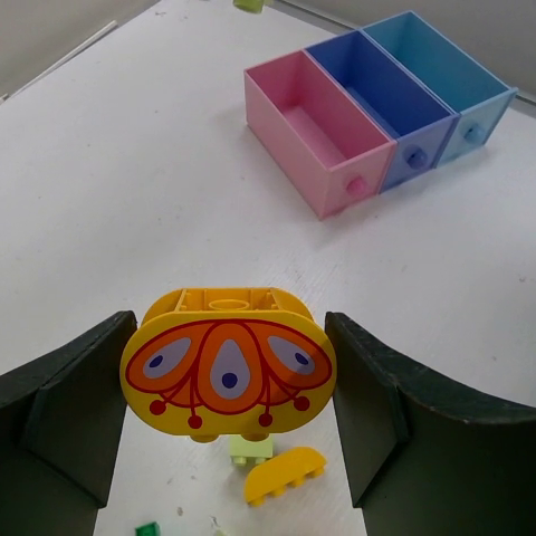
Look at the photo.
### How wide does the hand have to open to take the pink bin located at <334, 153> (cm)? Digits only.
9.6

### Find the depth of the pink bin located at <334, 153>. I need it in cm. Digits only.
48.6

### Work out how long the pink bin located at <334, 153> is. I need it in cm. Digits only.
18.0

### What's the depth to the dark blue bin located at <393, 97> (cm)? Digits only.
48.1

